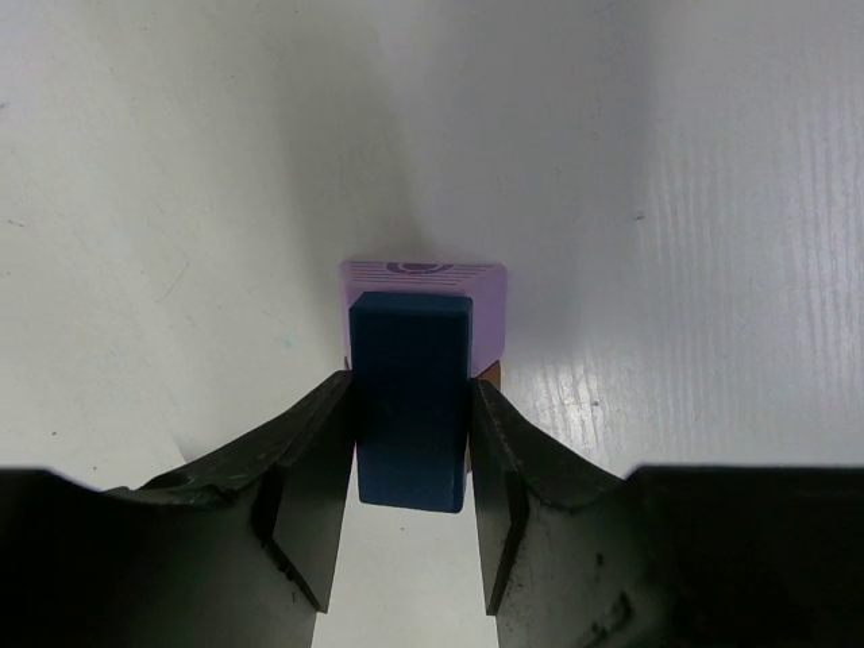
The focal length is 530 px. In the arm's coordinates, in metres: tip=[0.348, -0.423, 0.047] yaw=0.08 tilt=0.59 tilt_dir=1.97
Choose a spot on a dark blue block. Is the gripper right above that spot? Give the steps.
Dark blue block: at (409, 338)
Where the gripper would land: (410, 388)
Error right in the image ≈ 0.004 m
Error up in the image ≈ 0.020 m
Image right, in the arm's axes = (cos(yaw), sin(yaw)) = (cos(0.08), sin(0.08)) = (0.997, 0.080)
Image up, in the arm's axes = (-sin(yaw), cos(yaw)) = (-0.080, 0.997)
Move = error right × image right + error up × image up = 0.004 × (0.997, 0.080) + 0.020 × (-0.080, 0.997) = (0.002, 0.020) m
Goal = tip + move = (0.348, -0.423) + (0.002, 0.020) = (0.350, -0.403) m
Length of the move = √(0.002² + 0.020²) = 0.02010 m
Lined up (within 0.02 m)? 0.02010 ≥ 0.02, so no
